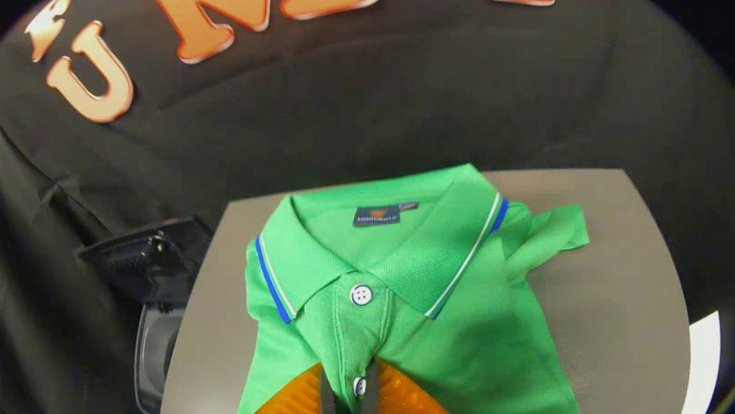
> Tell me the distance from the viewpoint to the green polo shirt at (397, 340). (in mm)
roughly 131 mm
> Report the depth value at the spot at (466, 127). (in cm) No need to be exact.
roughly 55 cm
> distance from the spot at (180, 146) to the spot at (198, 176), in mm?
roughly 117 mm
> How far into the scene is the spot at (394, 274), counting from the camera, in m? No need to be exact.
roughly 0.15 m
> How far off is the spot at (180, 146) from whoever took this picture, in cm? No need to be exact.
roughly 60 cm
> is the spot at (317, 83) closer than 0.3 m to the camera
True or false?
false
